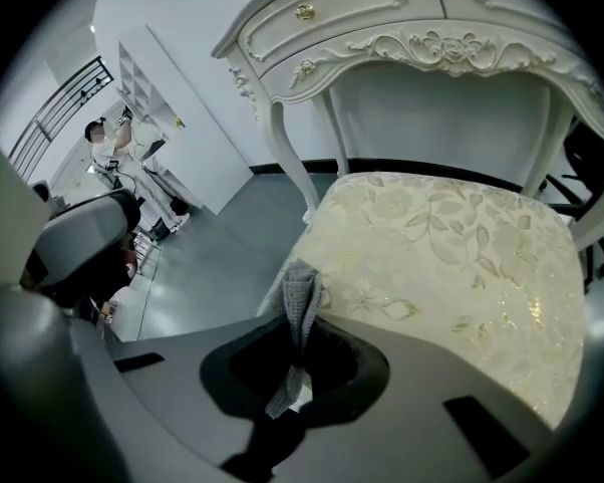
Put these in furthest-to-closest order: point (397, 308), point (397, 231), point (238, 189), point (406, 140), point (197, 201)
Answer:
point (197, 201)
point (238, 189)
point (406, 140)
point (397, 231)
point (397, 308)

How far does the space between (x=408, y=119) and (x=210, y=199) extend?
4.969 ft

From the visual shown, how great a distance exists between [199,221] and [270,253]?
1171mm

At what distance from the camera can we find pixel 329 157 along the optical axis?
2.782 ft

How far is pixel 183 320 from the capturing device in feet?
2.821

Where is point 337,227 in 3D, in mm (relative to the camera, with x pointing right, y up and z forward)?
(36, 14, 150)

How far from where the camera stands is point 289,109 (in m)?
0.685

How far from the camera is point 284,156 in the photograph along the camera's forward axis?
454 millimetres

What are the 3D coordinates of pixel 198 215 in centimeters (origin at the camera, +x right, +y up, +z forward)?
(-122.6, 30.1, 156.9)

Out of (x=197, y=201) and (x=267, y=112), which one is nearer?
(x=267, y=112)

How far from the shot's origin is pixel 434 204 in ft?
0.376

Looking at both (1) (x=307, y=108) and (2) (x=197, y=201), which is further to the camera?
(2) (x=197, y=201)

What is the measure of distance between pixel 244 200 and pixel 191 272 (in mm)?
764

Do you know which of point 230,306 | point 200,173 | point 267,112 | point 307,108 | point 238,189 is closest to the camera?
point 267,112

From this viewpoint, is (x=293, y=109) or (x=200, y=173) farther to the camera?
(x=200, y=173)

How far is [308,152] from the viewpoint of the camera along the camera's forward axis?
89.8 cm

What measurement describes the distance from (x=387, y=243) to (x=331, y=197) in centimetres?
9.3

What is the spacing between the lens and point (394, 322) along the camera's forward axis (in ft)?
0.284

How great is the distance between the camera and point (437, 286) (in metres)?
0.084

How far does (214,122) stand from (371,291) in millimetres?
1636

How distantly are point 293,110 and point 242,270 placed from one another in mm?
972

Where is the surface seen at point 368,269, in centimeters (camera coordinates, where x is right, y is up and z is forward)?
(5.3, -2.3, 11.4)

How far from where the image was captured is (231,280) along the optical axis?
863mm
